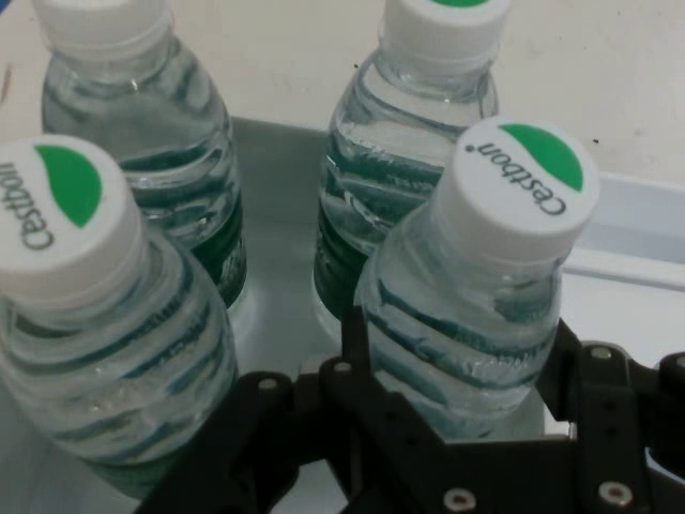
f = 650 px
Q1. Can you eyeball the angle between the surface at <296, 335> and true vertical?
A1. 88 degrees.

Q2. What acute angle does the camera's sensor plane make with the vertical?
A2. 59 degrees.

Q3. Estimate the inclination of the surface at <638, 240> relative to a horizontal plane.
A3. 79 degrees.

